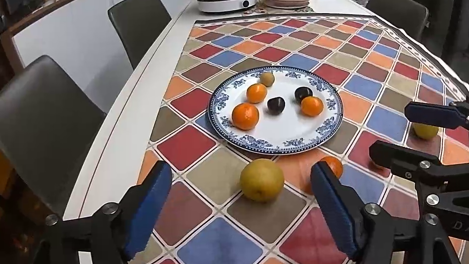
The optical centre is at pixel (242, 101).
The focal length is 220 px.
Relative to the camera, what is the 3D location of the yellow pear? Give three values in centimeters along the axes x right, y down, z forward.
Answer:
(2.2, 7.5, 21.9)
